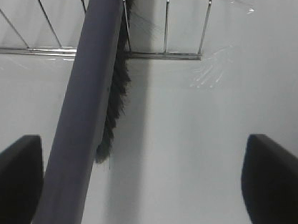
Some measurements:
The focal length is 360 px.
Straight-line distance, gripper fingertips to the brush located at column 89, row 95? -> around 13.7 centimeters
